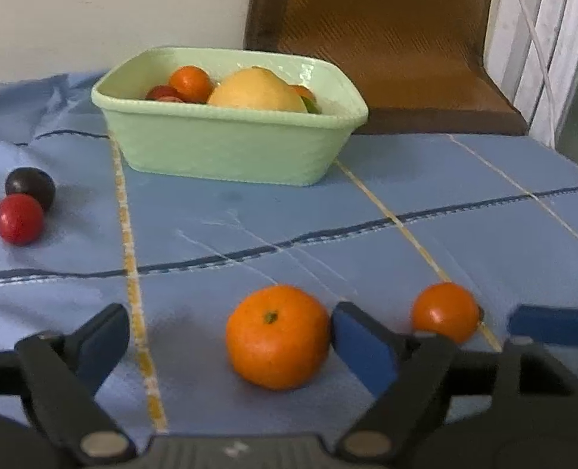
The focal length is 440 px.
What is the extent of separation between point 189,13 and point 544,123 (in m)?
0.50

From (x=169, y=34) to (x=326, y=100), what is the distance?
0.18m

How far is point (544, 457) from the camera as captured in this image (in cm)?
5.3

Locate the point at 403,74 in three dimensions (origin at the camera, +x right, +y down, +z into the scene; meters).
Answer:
(0.144, -0.192, 0.506)

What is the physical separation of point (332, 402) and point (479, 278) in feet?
0.41

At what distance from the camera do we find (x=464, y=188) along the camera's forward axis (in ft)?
1.05

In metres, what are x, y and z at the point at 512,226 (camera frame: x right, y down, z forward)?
(0.159, -0.004, 0.287)

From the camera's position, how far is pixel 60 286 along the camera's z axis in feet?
0.57

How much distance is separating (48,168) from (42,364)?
209mm

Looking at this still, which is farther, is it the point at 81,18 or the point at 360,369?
the point at 81,18

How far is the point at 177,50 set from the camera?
1.198ft

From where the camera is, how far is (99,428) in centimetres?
6.2

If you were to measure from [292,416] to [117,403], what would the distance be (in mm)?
61

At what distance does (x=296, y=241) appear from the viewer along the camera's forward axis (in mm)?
232

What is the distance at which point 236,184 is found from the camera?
270mm

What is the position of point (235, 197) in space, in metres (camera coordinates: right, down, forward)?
(-0.031, -0.022, 0.259)

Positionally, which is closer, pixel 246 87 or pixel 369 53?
pixel 246 87

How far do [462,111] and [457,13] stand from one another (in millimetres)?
165

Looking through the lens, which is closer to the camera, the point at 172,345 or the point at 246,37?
the point at 172,345

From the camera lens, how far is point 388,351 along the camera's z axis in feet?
0.37

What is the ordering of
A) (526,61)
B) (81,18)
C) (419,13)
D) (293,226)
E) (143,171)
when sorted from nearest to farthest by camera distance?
(293,226), (143,171), (81,18), (419,13), (526,61)

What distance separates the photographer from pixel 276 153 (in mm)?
258

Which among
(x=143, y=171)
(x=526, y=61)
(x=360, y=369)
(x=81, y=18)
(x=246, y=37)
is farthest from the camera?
(x=526, y=61)
